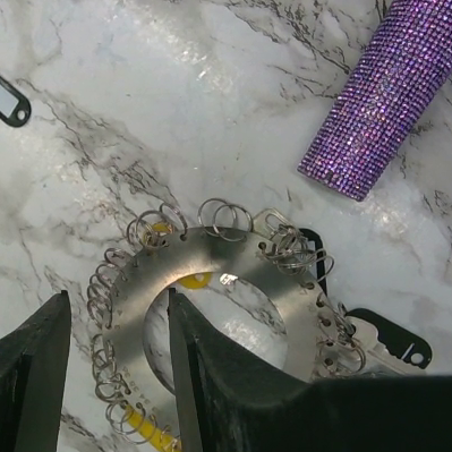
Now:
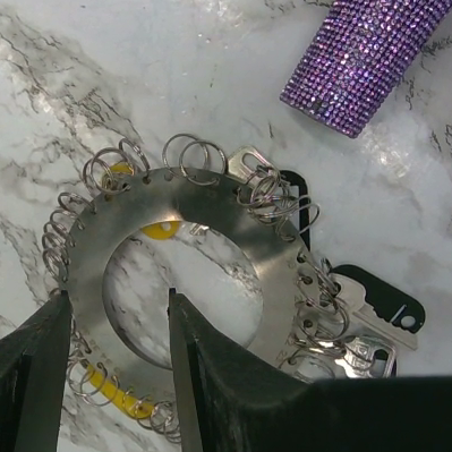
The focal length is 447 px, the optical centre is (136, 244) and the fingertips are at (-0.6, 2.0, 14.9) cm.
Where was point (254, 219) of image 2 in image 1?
[278, 269]
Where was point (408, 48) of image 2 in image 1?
[399, 132]
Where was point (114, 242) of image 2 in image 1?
[154, 292]
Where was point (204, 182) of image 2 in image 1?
[233, 239]
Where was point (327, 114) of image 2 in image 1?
[339, 183]
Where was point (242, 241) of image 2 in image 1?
[268, 289]
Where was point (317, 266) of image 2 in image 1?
[334, 309]
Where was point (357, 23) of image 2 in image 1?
[358, 113]
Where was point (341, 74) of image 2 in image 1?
[348, 152]
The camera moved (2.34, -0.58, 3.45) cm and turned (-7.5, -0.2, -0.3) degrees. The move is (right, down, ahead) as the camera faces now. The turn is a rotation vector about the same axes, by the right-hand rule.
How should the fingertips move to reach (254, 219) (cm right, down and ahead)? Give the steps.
In image 1: (278, 269)
Lens distortion: small
Corrected for the turn = (278, 269) rotated by (7.5, 0.2, 0.3) degrees = (280, 211)
Disparity in x = 280 - 254 = 26 px
Pixels from centre = 280 - 136 = 144 px
Depth = (focal length × move right - pixels from centre × move ahead) / disparity = (447 × 2.34 - 144 × 3.45) / 26 = (1045.98 - 496.8) / 26 = 549.18 / 26 = 21.1 cm
Right of the camera = (x - centre x) × depth / focal length = (254 - 136) × 21.1 / 447 = 5.6 cm
Down from the camera = (y - centre y) × depth / focal length = (219 - 244) × 21.1 / 447 = -1.2 cm
From the fingertips = (right, down, depth) - fingertips = (5.6, -1.2, 21.1) - (-0.6, 2.0, 14.9) = (6.2, -3.2, 6.2) cm
Is that point where the fingertips would close? no
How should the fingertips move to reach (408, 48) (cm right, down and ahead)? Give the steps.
In image 1: (399, 132)
Lens distortion: too large to triangulate
Estimated depth ≈ 15.8 cm
Right of the camera ≈ 9.8 cm
Down from the camera ≈ -7.1 cm
From the fingertips = (right, down, depth) - fingertips = (9.8, -7.1, 15.8) - (-0.6, 2.0, 14.9) = (10.4, -9.1, 0.9) cm
Is that point where the fingertips would close? no
